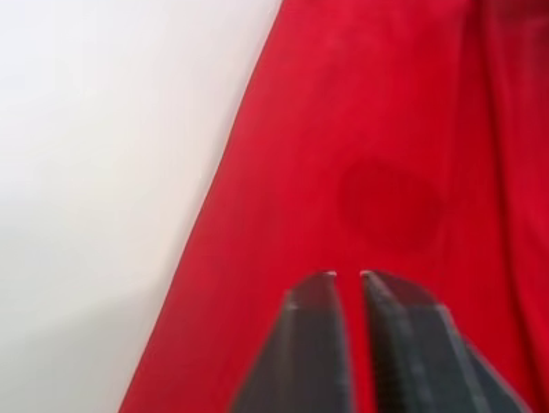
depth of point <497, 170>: 196 mm
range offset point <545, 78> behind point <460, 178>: 38 mm
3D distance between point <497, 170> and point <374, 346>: 140 mm
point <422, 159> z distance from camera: 188 mm
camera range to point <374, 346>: 77 mm
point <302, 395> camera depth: 60 mm
